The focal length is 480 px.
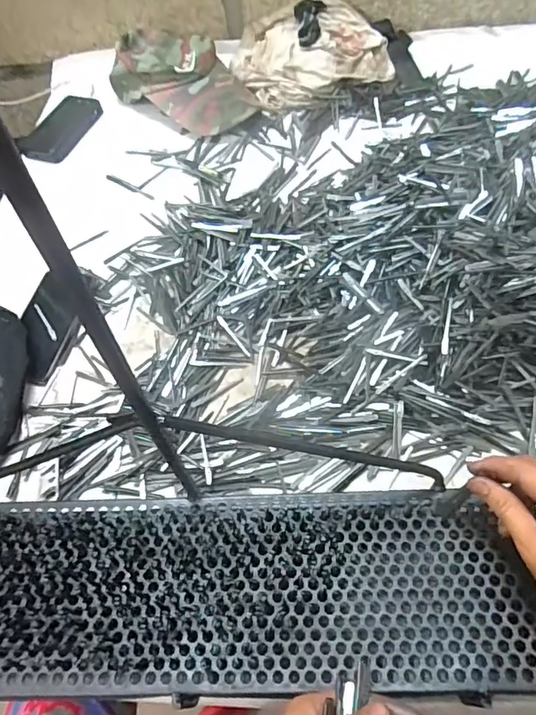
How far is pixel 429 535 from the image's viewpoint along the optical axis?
404 mm

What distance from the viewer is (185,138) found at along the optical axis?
0.85 meters

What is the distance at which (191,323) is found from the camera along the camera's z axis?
0.62 m

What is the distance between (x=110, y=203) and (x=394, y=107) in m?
0.50

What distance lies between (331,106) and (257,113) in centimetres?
13.2

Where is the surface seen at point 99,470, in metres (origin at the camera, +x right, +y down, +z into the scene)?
(-0.183, 0.122, 0.524)

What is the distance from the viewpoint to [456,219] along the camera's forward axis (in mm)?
568

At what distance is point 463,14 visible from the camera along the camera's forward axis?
946mm

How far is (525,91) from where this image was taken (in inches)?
31.32

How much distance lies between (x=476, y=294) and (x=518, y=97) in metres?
0.48

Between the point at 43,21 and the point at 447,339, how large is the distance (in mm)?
1089

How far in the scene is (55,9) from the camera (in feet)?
3.31

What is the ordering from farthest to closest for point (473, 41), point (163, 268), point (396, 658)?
point (473, 41), point (163, 268), point (396, 658)

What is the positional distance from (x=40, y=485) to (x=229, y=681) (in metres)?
0.28

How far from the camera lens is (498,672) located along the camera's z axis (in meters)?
0.35

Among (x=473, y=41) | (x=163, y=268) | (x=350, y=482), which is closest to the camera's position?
(x=350, y=482)

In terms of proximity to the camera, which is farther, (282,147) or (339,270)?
(282,147)

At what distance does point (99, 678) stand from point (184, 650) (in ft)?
0.21

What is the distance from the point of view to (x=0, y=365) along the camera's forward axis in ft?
1.89

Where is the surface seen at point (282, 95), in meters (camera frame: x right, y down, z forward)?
(0.026, -0.473, 0.865)

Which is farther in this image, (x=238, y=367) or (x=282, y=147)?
(x=282, y=147)

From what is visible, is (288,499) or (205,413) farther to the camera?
(205,413)

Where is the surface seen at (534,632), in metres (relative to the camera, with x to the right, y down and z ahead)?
(0.199, 0.206, 0.360)
